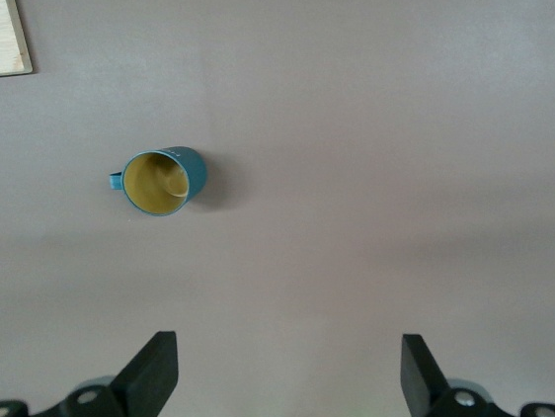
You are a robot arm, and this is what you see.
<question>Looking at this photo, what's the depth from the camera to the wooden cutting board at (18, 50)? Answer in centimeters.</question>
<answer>50.4</answer>
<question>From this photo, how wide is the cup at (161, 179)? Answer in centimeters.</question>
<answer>11.1</answer>
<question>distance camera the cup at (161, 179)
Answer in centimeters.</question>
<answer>55.5</answer>
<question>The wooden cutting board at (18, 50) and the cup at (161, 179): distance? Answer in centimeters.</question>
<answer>24.5</answer>
